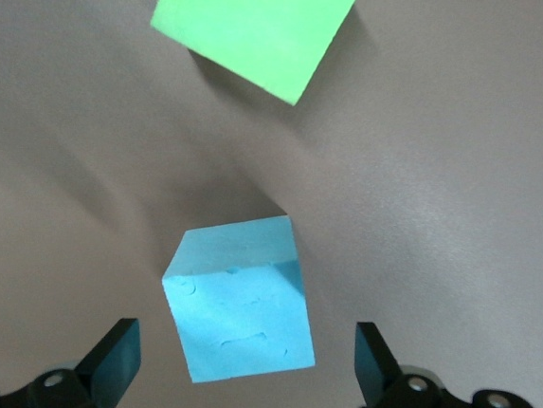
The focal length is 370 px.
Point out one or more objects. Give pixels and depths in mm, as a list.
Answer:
- green block (254, 27): 128 mm
- sky-blue block (241, 302): 166 mm

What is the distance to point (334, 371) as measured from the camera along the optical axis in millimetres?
252

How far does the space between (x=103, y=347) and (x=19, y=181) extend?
0.437ft

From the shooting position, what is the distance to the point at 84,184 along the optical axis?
20.7cm

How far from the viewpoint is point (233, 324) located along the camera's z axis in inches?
6.68

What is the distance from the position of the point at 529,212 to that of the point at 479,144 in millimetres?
55

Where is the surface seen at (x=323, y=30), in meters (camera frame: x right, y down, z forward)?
(0.018, -0.061, 0.129)

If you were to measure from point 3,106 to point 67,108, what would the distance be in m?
0.034

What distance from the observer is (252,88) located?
7.56 inches

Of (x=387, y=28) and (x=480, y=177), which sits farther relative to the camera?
(x=480, y=177)

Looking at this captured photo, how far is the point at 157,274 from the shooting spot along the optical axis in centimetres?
22.6

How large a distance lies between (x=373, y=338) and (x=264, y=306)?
0.052 m

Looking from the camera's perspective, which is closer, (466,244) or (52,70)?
(52,70)

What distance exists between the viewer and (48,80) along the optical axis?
18.9cm

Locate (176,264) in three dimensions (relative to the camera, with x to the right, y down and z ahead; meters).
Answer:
(-0.045, 0.029, 0.174)

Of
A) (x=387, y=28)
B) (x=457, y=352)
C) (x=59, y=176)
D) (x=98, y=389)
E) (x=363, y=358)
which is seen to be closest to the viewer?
(x=98, y=389)

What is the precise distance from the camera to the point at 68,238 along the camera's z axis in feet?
0.713

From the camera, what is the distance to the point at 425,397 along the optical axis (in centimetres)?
9.9
